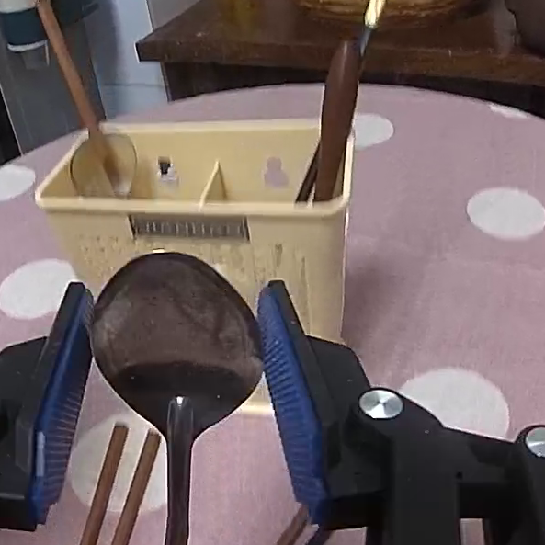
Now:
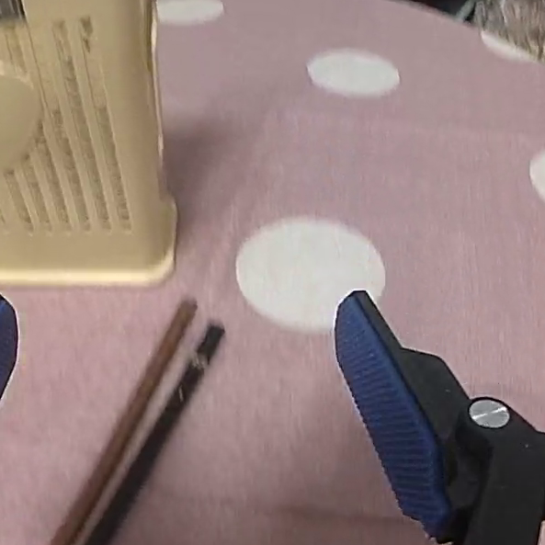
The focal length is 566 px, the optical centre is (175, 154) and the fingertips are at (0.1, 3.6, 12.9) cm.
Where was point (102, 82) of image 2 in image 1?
[308, 290]
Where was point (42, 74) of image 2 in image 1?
[258, 277]
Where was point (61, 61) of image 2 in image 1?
[275, 270]
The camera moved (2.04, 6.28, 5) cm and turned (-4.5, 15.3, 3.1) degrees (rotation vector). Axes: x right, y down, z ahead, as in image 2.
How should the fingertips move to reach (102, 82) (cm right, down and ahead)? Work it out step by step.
In image 1: (308, 290)
Lens distortion: small
Without the rotation = (308, 290) rotated by (4.5, -15.3, -3.1) degrees = (159, 237)
Disparity in y = 237 - 82 = 155 px
Pixels from centre = 237 - 154 = 83 px
Depth = (focal length * move down - pixels from centre * move ahead) / disparity = (566 * 6.28 - 83 * 5) / 155 = (3554.48 - 415) / 155 = 3139.48 / 155 = 20.3 cm
Right of the camera = (x - centre x) * depth / focal length = (102 - 175) * 20.3 / 566 = -2.6 cm
Down from the camera = (y - centre y) * depth / focal length = (82 - 154) * 20.3 / 566 = -2.6 cm
Offset = (right, down, depth) - fingertips = (-2.6, -2.6, 20.3) - (0.1, 3.6, 12.9) = (-2.7, -6.2, 7.4) cm
Would the fingertips close on that exact spot? no
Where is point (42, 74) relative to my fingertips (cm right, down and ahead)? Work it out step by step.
In image 1: (258, 277)
Lens distortion: small
Without the rotation = (258, 277) rotated by (4.5, -15.3, -3.1) degrees = (111, 230)
Disparity in y = 230 - 74 = 156 px
Pixels from centre = 230 - 154 = 76 px
Depth = (focal length * move down - pixels from centre * move ahead) / disparity = (566 * 6.28 - 76 * 5) / 156 = (3554.48 - 380) / 156 = 3174.48 / 156 = 20.3 cm
Right of the camera = (x - centre x) * depth / focal length = (42 - 175) * 20.3 / 566 = -4.8 cm
Down from the camera = (y - centre y) * depth / focal length = (74 - 154) * 20.3 / 566 = -2.9 cm
Offset = (right, down, depth) - fingertips = (-4.8, -2.9, 20.3) - (0.1, 3.6, 12.9) = (-4.9, -6.5, 7.4) cm
Would the fingertips close on that exact spot? no
